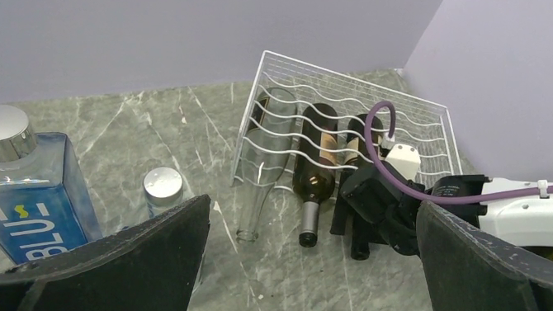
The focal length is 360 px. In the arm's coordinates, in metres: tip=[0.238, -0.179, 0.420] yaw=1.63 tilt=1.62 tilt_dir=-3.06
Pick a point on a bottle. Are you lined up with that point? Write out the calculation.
Bottle: pixel (37, 217)
Going straight down, the gripper lands: below the picture
Error right in the picture: about -0.170 m
Error up in the picture: about 0.060 m
Picture right, in the arm's axes = (cos(yaw), sin(yaw)) = (cos(1.63), sin(1.63)) = (-0.059, 0.998)
Picture up, in the arm's axes = (-sin(yaw), cos(yaw)) = (-0.998, -0.059)
Move = error right * picture right + error up * picture up = -0.170 * (-0.059, 0.998) + 0.060 * (-0.998, -0.059) = (-0.050, -0.173) m
Goal = tip + move = (0.238, -0.179) + (-0.050, -0.173) = (0.188, -0.352) m
Length of the move = sqrt((-0.050)^2 + (-0.173)^2) = 0.180 m
Lined up (within 0.02 m)? 0.180 >= 0.02, so no
